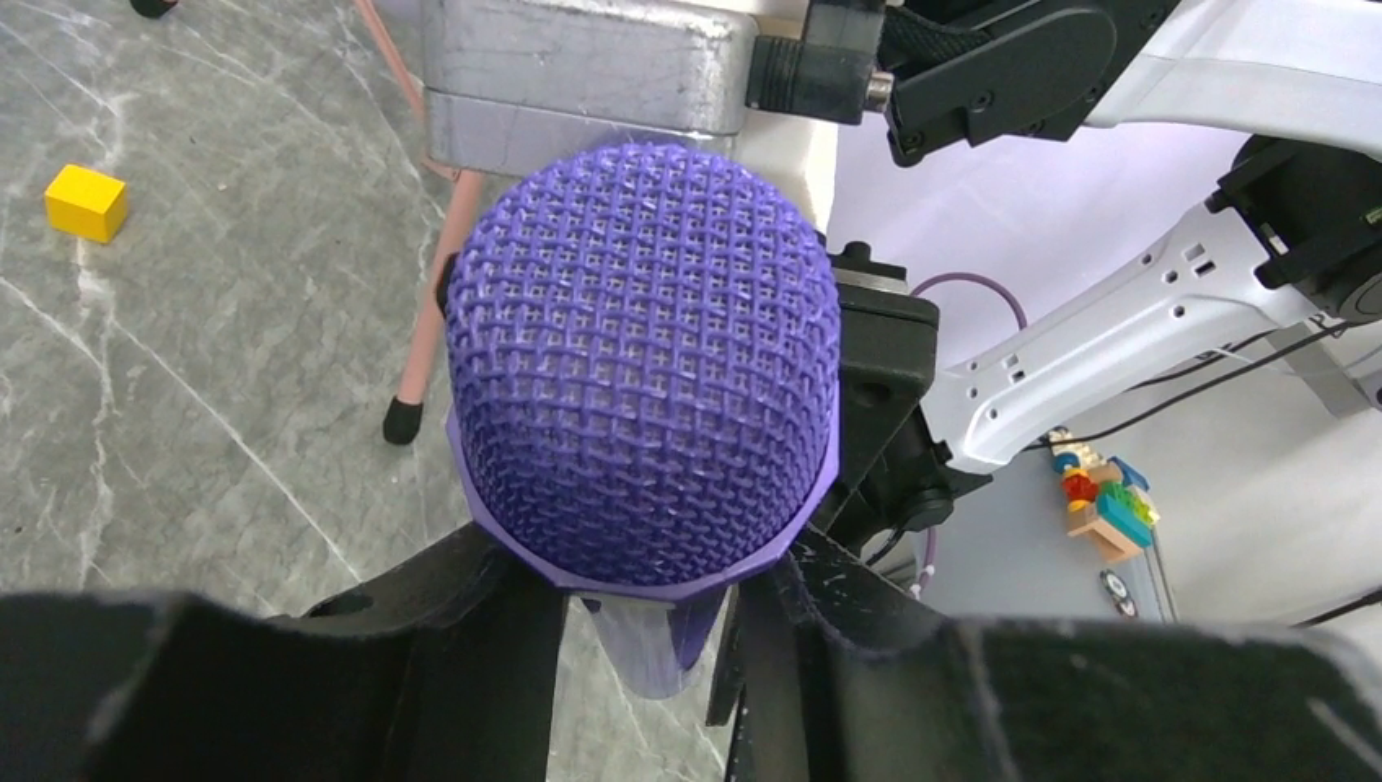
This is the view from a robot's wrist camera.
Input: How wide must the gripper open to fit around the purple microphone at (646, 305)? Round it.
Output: 0.05 m
